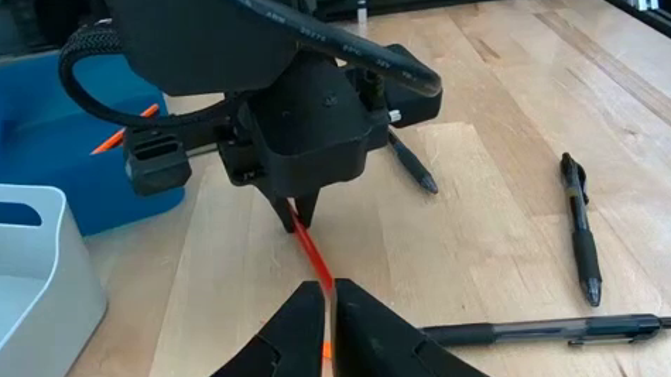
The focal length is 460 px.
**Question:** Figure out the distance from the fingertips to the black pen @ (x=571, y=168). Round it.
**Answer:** ~29 centimetres

